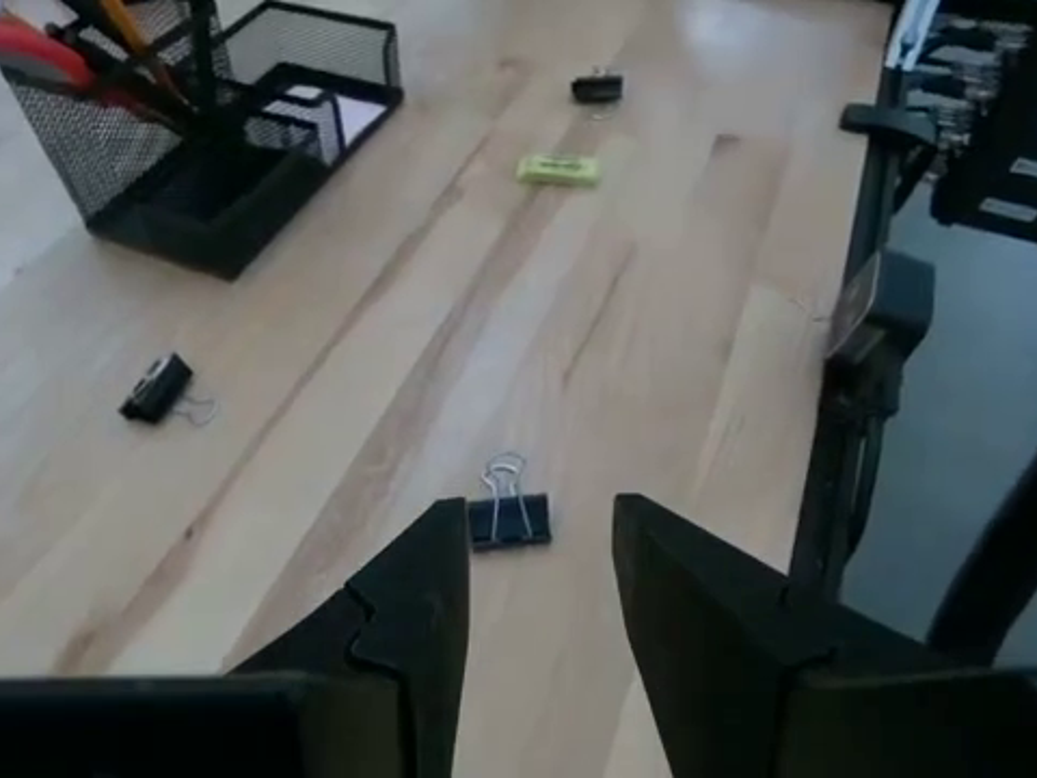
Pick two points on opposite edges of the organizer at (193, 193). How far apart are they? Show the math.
Actual size ≈ 22.5 cm
Opposite edges: (72, 196), (395, 34)
Size in the image = sqrt((395 - 72)^2 + (196 - 34)^2) = 361 px
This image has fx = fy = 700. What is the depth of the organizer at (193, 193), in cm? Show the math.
Depth = focal length * actual size / size in the image = 700 * 22.5 / 361 = 43.6 cm
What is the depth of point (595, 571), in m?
0.28
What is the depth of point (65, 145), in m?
0.36
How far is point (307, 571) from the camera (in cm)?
28.0
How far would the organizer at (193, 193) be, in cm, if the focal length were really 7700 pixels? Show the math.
Depth = focal length * actual size / size in the image = 7700 * 22.5 / 361 = 479.9 cm
